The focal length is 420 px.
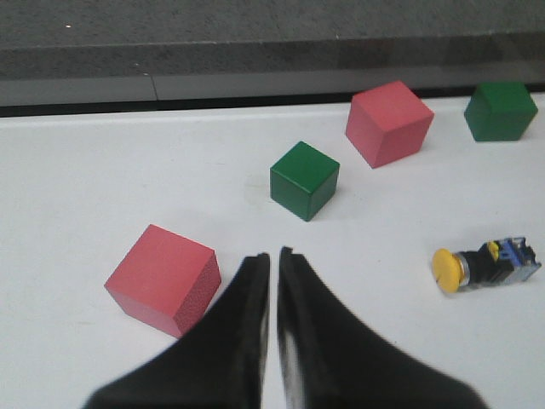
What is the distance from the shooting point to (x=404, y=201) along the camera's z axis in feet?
1.41

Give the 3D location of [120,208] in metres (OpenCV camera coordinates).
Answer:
(-0.157, 0.023, 0.430)

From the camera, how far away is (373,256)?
393 millimetres

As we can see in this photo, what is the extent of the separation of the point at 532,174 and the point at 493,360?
0.705 feet

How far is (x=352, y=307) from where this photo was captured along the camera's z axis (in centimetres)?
36.4

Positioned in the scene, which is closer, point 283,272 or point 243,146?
point 283,272

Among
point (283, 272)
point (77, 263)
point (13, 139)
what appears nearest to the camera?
point (283, 272)

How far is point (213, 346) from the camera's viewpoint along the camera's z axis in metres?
0.07

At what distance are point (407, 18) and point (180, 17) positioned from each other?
251mm

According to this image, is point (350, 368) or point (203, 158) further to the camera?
point (203, 158)

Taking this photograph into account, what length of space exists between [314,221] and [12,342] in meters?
0.28

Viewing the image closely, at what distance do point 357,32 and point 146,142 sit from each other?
0.26 m

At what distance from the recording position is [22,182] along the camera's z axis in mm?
451

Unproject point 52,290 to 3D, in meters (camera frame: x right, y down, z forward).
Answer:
(-0.198, 0.093, 0.377)

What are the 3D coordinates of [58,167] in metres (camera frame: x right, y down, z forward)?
(-0.236, -0.020, 0.463)

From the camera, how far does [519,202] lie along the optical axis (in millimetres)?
428

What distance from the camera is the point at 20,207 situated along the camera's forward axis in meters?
0.43

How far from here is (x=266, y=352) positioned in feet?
0.35

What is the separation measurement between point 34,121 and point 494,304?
52.9 cm

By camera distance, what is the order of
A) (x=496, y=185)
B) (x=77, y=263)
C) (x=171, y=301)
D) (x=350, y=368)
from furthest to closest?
(x=496, y=185) > (x=77, y=263) > (x=171, y=301) > (x=350, y=368)

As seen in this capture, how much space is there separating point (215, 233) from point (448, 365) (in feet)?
0.76

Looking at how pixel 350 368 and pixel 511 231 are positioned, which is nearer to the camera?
pixel 350 368

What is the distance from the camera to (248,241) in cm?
40.5
